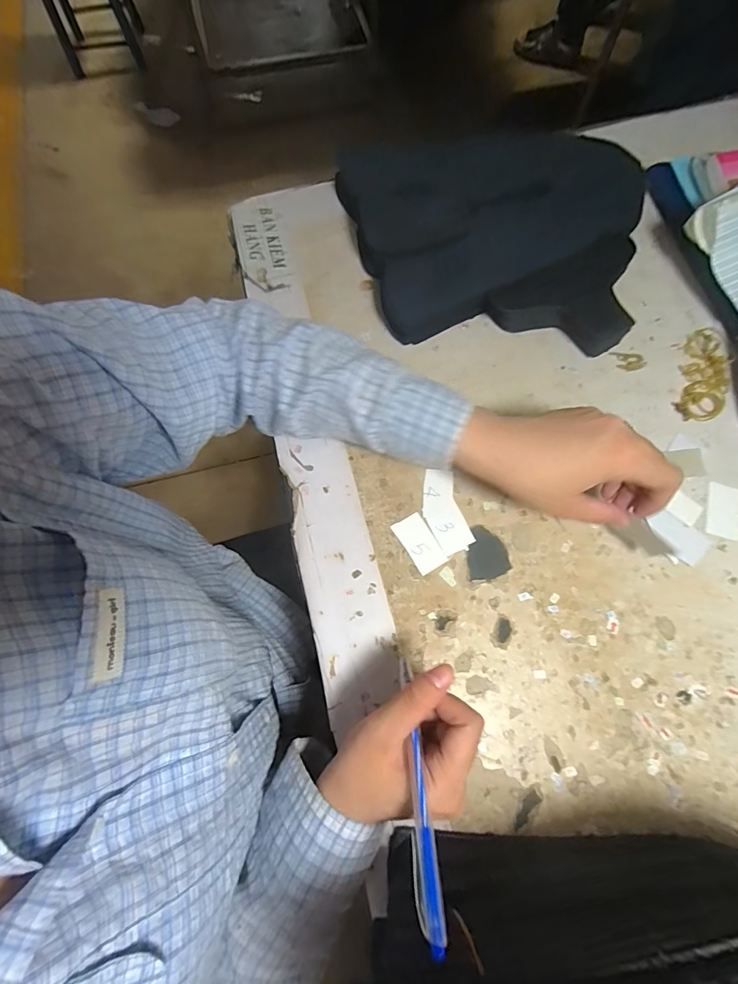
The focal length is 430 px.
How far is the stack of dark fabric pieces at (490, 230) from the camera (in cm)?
40.5
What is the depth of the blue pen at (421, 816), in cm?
22.7
